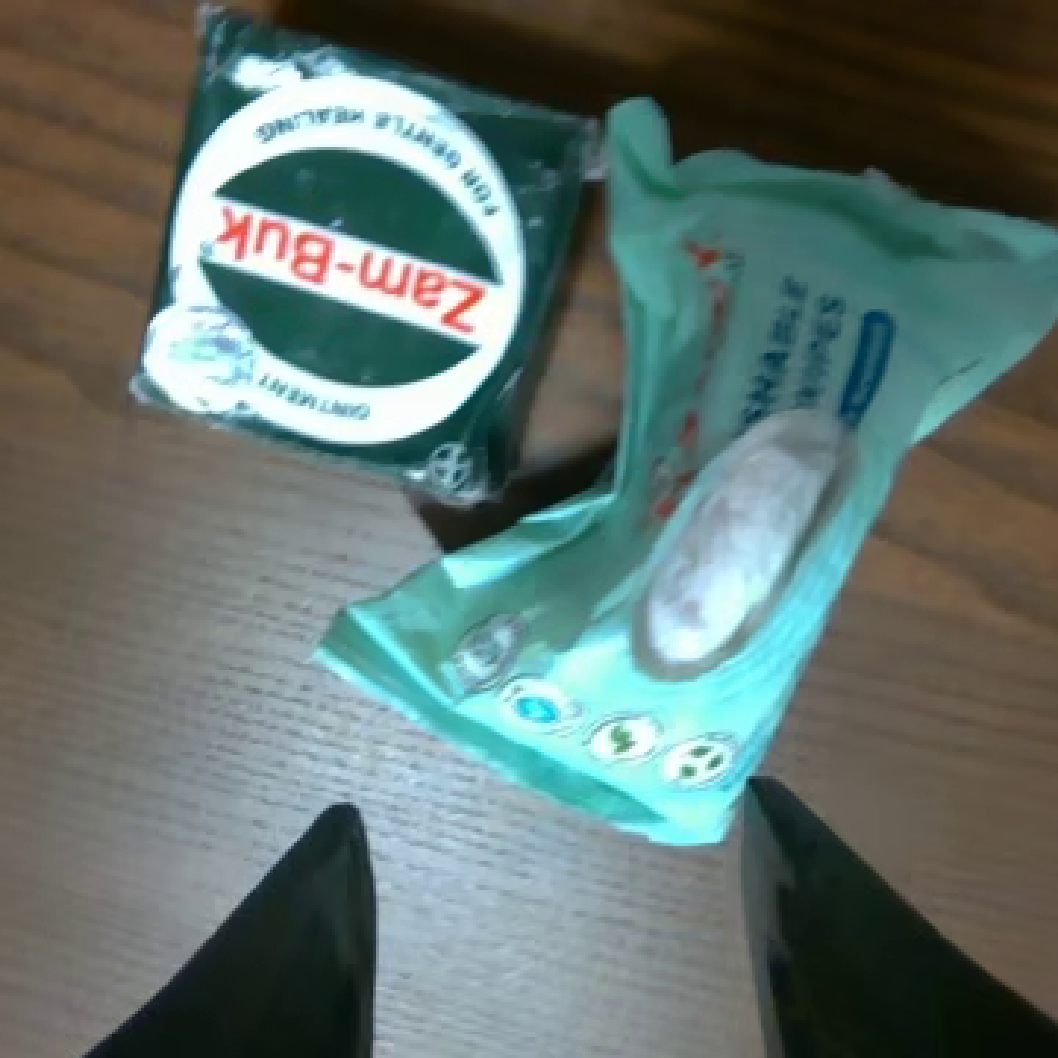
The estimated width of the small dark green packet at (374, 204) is six centimetres.
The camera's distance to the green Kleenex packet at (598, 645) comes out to fourteen centimetres.
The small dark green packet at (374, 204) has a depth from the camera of fourteen centimetres.
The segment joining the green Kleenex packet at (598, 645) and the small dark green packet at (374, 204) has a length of seven centimetres.
